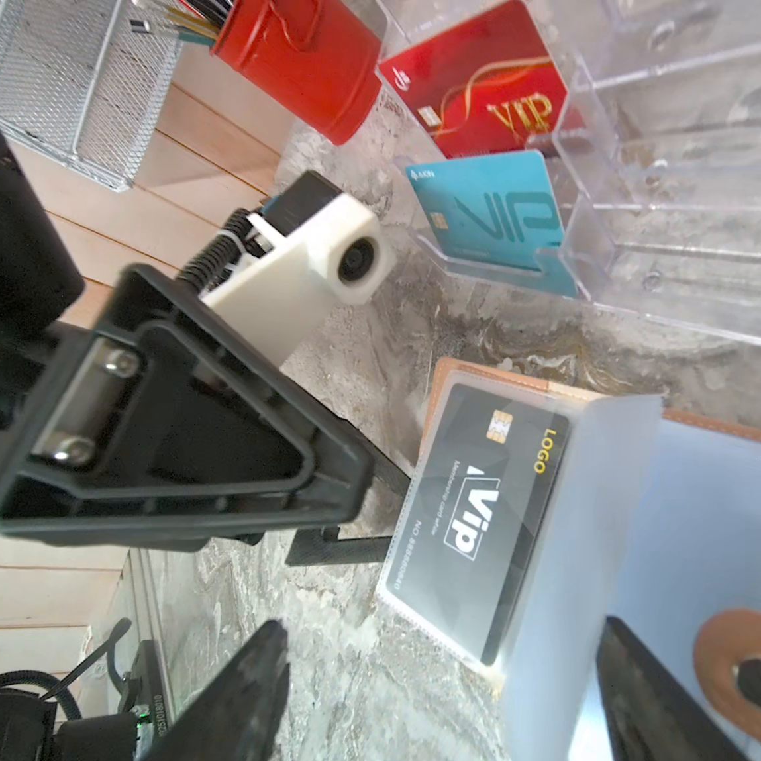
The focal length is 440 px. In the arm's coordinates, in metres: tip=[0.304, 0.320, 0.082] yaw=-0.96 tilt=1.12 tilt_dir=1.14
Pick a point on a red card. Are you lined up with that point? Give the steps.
Red card: pixel (480, 87)
Where the gripper would land, going straight down: (606, 635)
Error right in the image: about 0.010 m (as if seen from straight overhead; perspective puts the point's pixel left of the landing spot)
Error up in the image: about 0.169 m
Image right, in the arm's axes = (cos(yaw), sin(yaw)) = (cos(-0.96), sin(-0.96)) = (0.574, -0.819)
Image up, in the arm's axes = (-sin(yaw), cos(yaw)) = (0.819, 0.574)
Move = error right * image right + error up * image up = 0.010 * (0.574, -0.819) + 0.169 * (0.819, 0.574) = (0.144, 0.089) m
Goal = tip + move = (0.304, 0.320) + (0.144, 0.089) = (0.448, 0.409) m
Length of the move = sqrt(0.144^2 + 0.089^2) = 0.169 m
Lined up (within 0.02 m)? 0.169 >= 0.02, so no
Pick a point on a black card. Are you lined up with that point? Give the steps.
Black card: pixel (471, 525)
Where the gripper would land, going straight down: (606, 635)
Error right in the image: about -0.028 m
Error up in the image: about 0.030 m
Image right, in the arm's axes = (cos(yaw), sin(yaw)) = (cos(-0.96), sin(-0.96)) = (0.574, -0.819)
Image up, in the arm's axes = (-sin(yaw), cos(yaw)) = (0.819, 0.574)
Move = error right * image right + error up * image up = -0.028 * (0.574, -0.819) + 0.030 * (0.819, 0.574) = (0.008, 0.040) m
Goal = tip + move = (0.304, 0.320) + (0.008, 0.040) = (0.312, 0.360) m
Length of the move = sqrt(0.008^2 + 0.040^2) = 0.041 m
Lined up (within 0.02 m)? 0.041 >= 0.02, so no
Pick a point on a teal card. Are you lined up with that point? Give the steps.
Teal card: pixel (489, 205)
Where the gripper would land, going straight down: (606, 635)
Error right in the image: about -0.008 m
Error up in the image: about 0.144 m
Image right, in the arm's axes = (cos(yaw), sin(yaw)) = (cos(-0.96), sin(-0.96)) = (0.574, -0.819)
Image up, in the arm's axes = (-sin(yaw), cos(yaw)) = (0.819, 0.574)
Move = error right * image right + error up * image up = -0.008 * (0.574, -0.819) + 0.144 * (0.819, 0.574) = (0.113, 0.089) m
Goal = tip + move = (0.304, 0.320) + (0.113, 0.089) = (0.417, 0.409) m
Length of the move = sqrt(0.113^2 + 0.089^2) = 0.144 m
Lined up (within 0.02 m)? 0.144 >= 0.02, so no
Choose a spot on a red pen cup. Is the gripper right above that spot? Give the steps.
Red pen cup: pixel (304, 48)
Where the gripper would land, going straight down: (606, 635)
Error right in the image: about -0.159 m
Error up in the image: about 0.386 m
Image right, in the arm's axes = (cos(yaw), sin(yaw)) = (cos(-0.96), sin(-0.96)) = (0.574, -0.819)
Image up, in the arm's axes = (-sin(yaw), cos(yaw)) = (0.819, 0.574)
Move = error right * image right + error up * image up = -0.159 * (0.574, -0.819) + 0.386 * (0.819, 0.574) = (0.225, 0.352) m
Goal = tip + move = (0.304, 0.320) + (0.225, 0.352) = (0.529, 0.672) m
Length of the move = sqrt(0.225^2 + 0.352^2) = 0.418 m
Lined up (within 0.02 m)? 0.418 >= 0.02, so no
